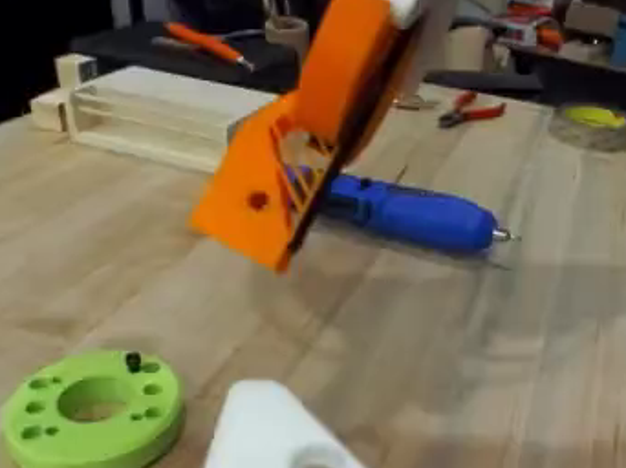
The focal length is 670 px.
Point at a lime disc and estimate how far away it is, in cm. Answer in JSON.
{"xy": [94, 412], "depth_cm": 37.1}
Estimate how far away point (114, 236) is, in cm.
53.8
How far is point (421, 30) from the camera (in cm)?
26.7
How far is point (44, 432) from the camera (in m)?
0.34
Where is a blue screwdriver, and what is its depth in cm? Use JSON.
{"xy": [414, 212], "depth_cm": 54.7}
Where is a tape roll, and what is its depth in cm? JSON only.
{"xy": [597, 125], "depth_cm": 81.0}
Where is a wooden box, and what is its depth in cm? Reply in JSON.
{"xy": [158, 112], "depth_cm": 66.4}
